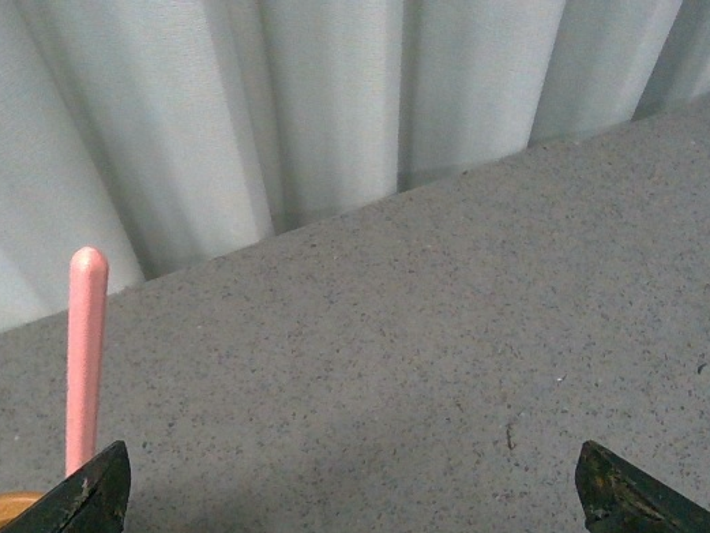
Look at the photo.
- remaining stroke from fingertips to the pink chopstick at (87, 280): 4cm
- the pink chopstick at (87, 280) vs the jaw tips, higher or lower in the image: higher
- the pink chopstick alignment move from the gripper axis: left by 6cm, up by 2cm
